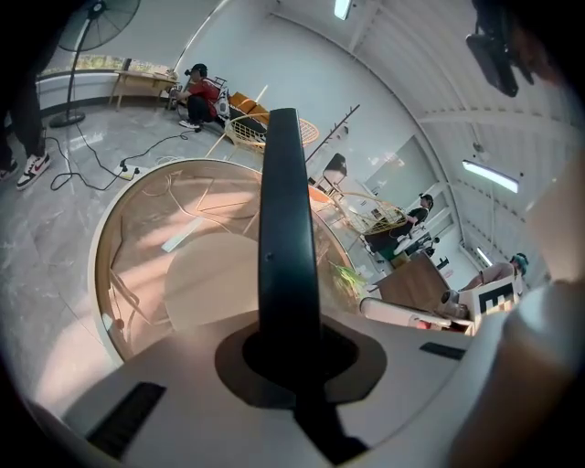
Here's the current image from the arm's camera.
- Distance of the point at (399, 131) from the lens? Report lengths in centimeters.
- 212.2 cm
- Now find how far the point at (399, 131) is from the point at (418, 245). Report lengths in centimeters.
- 348.4 cm
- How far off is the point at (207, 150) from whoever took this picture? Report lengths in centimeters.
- 119.0 cm
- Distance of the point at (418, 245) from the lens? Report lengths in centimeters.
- 364.1 cm
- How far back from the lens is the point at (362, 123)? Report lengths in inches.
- 85.6 in
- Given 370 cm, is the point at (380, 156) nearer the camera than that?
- Yep
